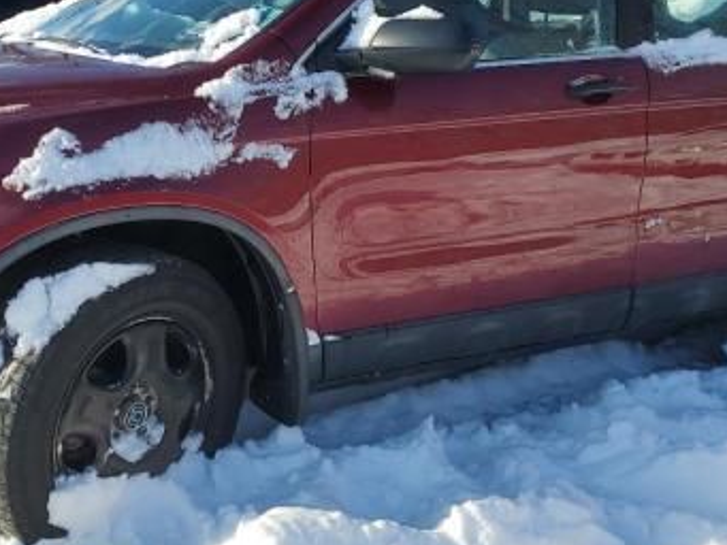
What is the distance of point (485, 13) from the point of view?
12.2ft

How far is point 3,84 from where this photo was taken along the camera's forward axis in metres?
2.98

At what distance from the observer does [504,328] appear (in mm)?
3803

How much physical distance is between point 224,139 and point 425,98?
2.16 ft

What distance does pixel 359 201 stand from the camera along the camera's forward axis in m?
3.37

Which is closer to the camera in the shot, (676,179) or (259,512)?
(259,512)

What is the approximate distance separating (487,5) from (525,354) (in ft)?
3.78

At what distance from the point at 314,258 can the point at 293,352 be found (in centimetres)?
28

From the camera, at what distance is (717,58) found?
417cm

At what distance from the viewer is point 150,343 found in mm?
3146

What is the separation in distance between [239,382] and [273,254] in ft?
1.31

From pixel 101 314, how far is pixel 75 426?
0.33 meters

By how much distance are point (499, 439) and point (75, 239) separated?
1528 mm

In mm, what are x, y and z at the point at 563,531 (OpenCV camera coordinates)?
(521, 675, 3151)

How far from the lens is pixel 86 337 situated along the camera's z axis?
2.93m

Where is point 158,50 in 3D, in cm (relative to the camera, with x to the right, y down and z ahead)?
(-60, -65, 339)

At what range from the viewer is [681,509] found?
3384 mm

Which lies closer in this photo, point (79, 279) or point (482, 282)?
point (79, 279)

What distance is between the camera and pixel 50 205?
285cm

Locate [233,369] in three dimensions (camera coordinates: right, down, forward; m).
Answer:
(-0.37, 0.27, 3.32)

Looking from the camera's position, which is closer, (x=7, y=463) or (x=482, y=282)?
(x=7, y=463)
